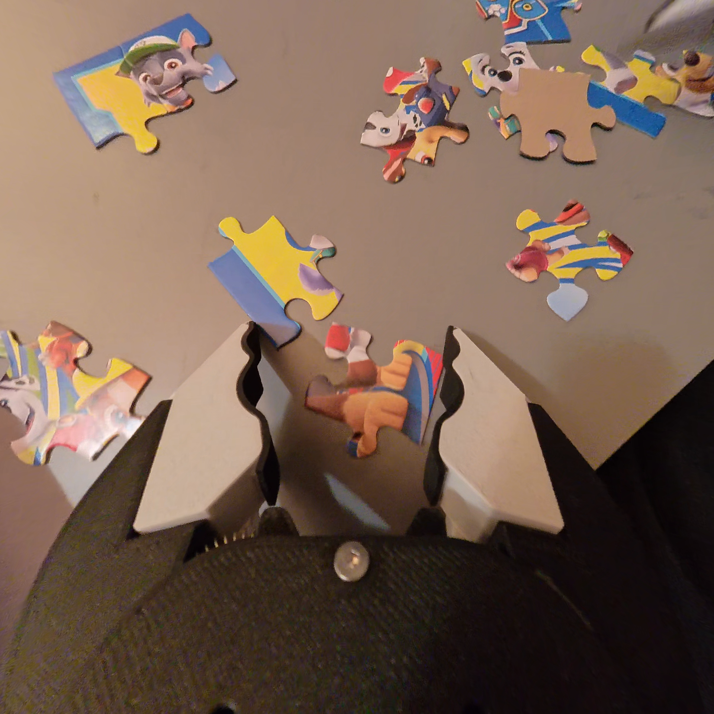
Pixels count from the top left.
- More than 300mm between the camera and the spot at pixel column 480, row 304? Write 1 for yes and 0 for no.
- 0
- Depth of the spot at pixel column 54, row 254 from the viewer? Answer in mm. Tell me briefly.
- It's about 153mm away.
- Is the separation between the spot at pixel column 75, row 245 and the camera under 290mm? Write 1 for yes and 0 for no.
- 1
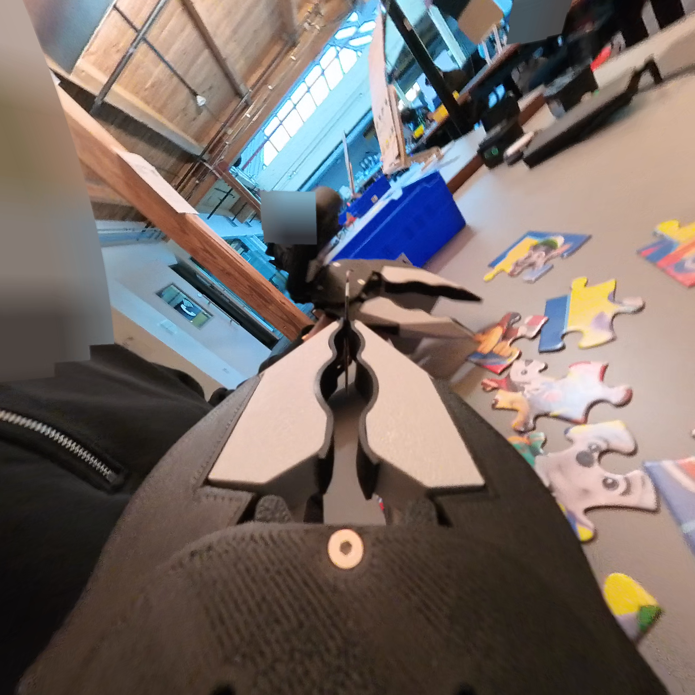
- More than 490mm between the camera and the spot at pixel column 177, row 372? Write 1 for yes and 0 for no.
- 0
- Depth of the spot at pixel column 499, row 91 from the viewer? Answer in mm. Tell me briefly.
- It's about 3511mm away.
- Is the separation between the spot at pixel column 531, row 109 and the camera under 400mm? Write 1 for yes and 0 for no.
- 0
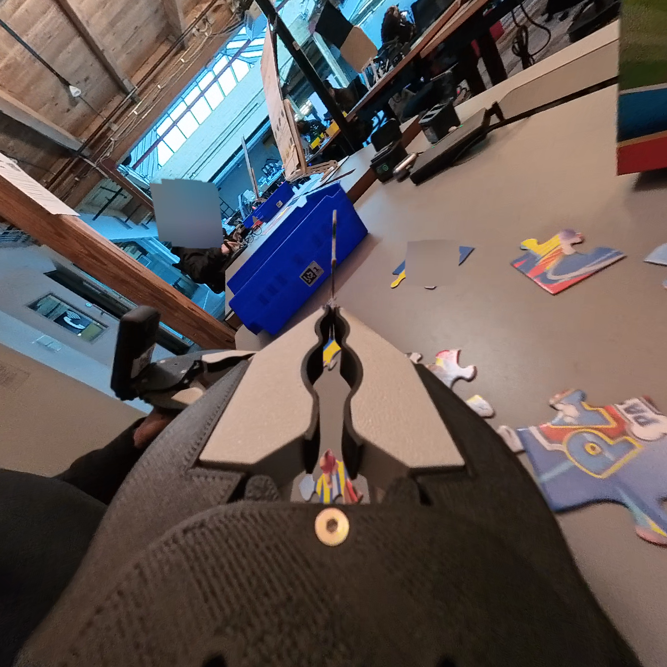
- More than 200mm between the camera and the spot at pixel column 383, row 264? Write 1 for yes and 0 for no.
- 1
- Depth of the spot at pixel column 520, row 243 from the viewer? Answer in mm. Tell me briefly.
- It's about 249mm away.
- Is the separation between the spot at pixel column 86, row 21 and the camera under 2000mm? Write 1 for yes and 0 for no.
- 0
